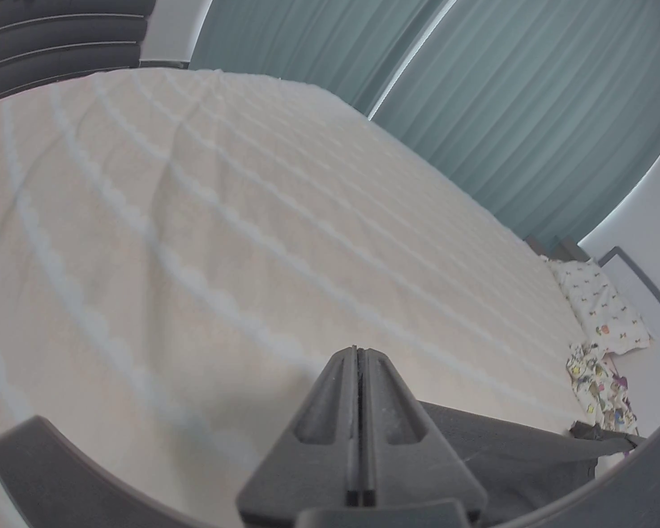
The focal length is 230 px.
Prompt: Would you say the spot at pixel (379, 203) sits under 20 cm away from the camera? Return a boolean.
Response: false

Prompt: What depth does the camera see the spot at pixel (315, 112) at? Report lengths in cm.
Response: 61 cm

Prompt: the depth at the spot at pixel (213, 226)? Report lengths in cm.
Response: 21 cm

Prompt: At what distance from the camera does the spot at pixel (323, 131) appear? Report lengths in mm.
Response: 525 mm

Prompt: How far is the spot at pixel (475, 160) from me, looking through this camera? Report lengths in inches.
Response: 46 in

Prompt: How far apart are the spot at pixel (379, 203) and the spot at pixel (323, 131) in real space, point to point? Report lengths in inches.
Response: 11 in

